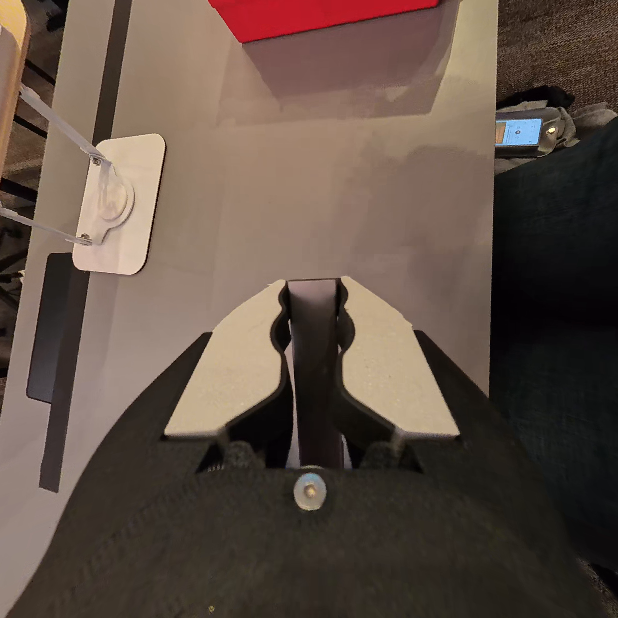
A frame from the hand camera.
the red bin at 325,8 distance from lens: 31.3 cm
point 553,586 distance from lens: 4.1 cm
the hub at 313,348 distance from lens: 11.5 cm
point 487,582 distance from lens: 4.0 cm
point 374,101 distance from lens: 30.9 cm
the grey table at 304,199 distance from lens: 33.0 cm
